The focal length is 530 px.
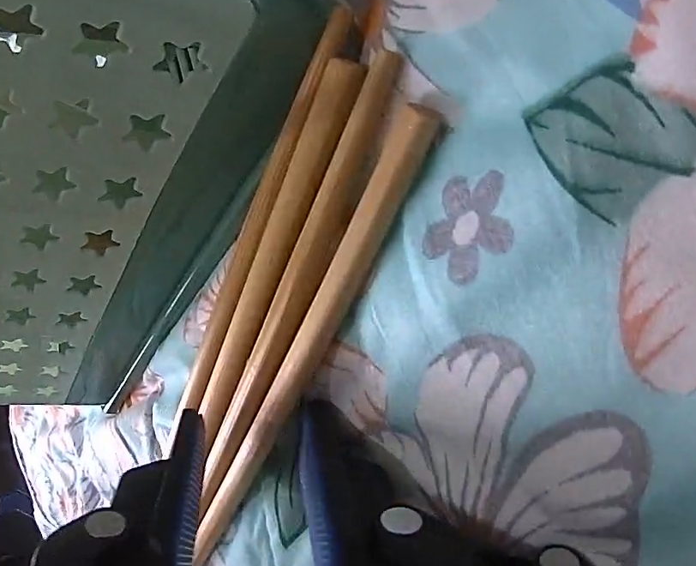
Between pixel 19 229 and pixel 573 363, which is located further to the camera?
pixel 19 229

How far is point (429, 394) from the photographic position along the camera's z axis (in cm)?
9.2

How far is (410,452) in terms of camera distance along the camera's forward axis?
9.6 cm

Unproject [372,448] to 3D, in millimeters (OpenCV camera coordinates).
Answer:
(6, 33, 103)

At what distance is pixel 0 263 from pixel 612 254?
0.444ft

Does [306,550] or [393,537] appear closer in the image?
[393,537]

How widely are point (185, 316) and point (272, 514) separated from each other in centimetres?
6.4

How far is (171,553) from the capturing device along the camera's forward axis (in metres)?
0.074

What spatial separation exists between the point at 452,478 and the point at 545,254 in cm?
4.2

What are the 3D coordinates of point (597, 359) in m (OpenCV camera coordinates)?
(0.037, 0.011, 0.070)

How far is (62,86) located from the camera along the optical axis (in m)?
0.085

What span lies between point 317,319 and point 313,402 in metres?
0.020

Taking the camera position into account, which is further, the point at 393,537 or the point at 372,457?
the point at 372,457

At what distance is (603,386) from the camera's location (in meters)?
0.069

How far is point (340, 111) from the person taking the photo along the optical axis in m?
0.099

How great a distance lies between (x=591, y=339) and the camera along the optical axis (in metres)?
0.071

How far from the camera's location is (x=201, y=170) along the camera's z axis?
118 mm

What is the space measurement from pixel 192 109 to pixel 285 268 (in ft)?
0.131

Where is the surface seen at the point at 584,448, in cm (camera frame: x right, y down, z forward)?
(3.6, 2.4, 7.0)

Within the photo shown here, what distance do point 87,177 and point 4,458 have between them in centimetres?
143.3

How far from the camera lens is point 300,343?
11.1 centimetres
